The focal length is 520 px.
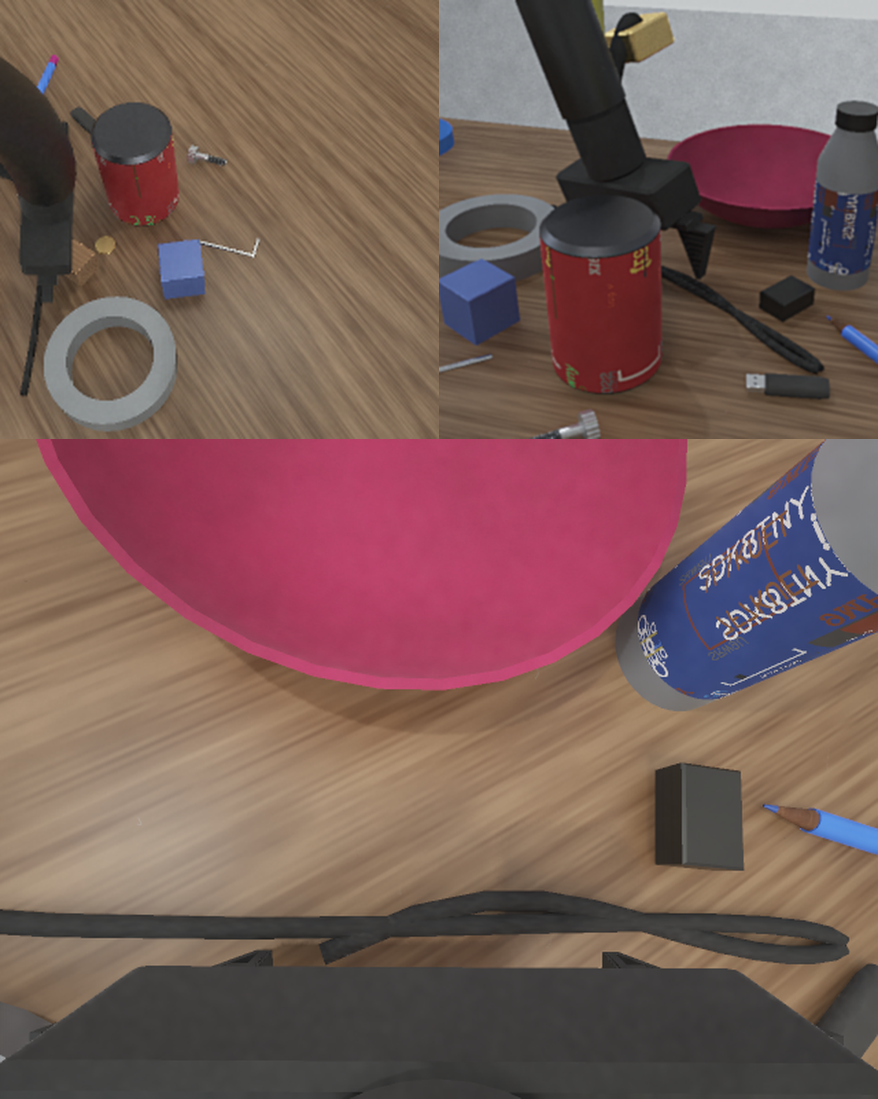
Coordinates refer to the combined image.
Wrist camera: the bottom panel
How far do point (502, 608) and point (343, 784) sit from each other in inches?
3.12

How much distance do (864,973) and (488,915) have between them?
5.71 inches

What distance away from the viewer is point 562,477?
0.192 meters

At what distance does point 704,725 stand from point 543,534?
0.311ft

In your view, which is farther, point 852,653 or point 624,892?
point 852,653

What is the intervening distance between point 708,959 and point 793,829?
0.063 m

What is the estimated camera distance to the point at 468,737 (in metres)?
0.181

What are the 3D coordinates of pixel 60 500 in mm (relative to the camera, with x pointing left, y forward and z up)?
(120, 165, 85)

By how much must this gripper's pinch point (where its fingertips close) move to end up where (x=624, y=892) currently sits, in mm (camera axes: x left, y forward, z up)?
(-65, 33, 12)

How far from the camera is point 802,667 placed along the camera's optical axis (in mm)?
218

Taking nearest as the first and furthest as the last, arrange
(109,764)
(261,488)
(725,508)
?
(109,764), (261,488), (725,508)

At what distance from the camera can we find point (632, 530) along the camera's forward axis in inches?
6.68

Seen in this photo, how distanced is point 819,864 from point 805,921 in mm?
26

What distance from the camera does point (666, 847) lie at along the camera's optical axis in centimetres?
18.1

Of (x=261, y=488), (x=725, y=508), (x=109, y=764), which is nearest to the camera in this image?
(x=109, y=764)

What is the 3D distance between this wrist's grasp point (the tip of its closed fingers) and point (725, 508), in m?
0.222

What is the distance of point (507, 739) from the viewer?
18.4 centimetres

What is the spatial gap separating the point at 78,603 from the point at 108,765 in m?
0.052

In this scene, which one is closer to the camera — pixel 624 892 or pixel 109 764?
pixel 109 764

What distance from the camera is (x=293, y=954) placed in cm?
15.6

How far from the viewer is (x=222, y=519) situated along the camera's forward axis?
16.6cm

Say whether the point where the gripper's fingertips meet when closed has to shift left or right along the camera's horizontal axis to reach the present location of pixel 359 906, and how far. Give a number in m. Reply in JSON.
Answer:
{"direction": "left", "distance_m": 0.025}

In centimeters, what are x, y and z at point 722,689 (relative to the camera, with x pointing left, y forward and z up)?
(-9.6, 17.7, 2.7)

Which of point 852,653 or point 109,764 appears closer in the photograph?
point 109,764

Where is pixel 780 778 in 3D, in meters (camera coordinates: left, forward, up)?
(-0.134, 0.206, -0.004)

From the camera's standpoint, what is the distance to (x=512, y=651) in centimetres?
15.4
